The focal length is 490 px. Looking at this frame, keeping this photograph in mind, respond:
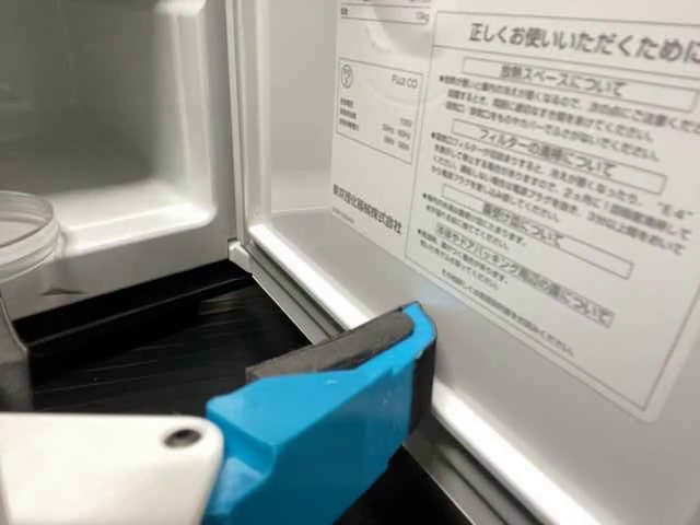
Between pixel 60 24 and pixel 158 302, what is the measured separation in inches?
12.37

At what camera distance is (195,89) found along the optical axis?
1.043 feet

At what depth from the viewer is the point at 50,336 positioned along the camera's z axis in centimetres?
31.6

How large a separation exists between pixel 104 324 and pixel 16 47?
0.309 m

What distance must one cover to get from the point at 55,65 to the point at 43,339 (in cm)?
31.0

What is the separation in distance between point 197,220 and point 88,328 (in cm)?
10.1

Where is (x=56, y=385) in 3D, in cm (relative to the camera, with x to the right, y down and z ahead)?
(-18.9, 8.2, 32.2)

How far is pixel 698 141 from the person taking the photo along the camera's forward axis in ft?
0.298

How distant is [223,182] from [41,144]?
0.273 meters

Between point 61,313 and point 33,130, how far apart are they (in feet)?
0.908

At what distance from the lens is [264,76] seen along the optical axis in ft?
0.856

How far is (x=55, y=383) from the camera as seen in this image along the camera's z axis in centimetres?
32.4

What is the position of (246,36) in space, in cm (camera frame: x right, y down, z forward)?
(-5.2, -11.6, 25.8)

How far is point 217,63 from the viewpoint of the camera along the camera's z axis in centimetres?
30.3

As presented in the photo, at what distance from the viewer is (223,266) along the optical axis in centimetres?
38.0

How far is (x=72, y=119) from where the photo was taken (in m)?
0.510

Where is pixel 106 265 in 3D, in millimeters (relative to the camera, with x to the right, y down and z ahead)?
(-155, 4, 321)

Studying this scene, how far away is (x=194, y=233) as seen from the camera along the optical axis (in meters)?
0.353
